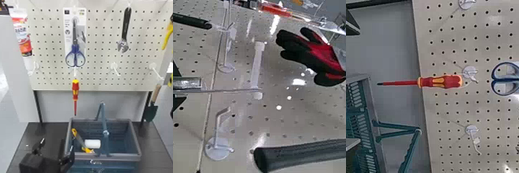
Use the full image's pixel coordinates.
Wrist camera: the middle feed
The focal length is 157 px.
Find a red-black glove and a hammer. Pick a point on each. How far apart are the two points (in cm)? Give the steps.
Red-black glove: pixel (313, 54), depth ~ 28.5 cm
Hammer: pixel (327, 148), depth ~ 15.2 cm
Gap across the image ~ 12.7 cm
Depth gap = 28.5 - 15.2 = 13.3 cm
Distance = sqrt(gap across the image**2 + depth gap**2) = sqrt(12.7**2 + 13.3**2) = 18.4 cm
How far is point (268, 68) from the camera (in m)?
0.377
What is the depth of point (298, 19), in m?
0.410
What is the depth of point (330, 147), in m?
0.154
